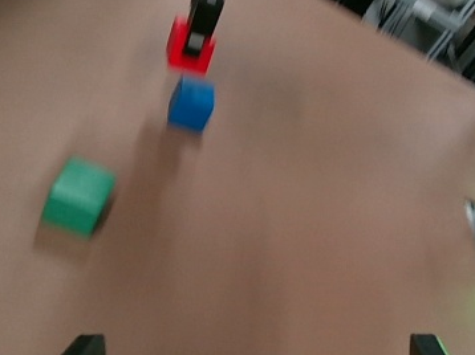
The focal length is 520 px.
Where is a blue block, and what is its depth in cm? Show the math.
Pixel: (191, 103)
Endpoints: (171, 98), (213, 109)
Size in the image = sqrt((213 - 171)^2 + (109 - 98)^2) = 43 px
Physical size: about 5.9 cm
Depth = focal length * physical size / size in the image = 520 * 5.9 / 43 = 71.3 cm
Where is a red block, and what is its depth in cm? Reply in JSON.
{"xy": [177, 58], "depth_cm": 63.8}
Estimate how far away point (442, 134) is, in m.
1.150
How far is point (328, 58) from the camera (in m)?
1.130
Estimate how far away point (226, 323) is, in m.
0.531
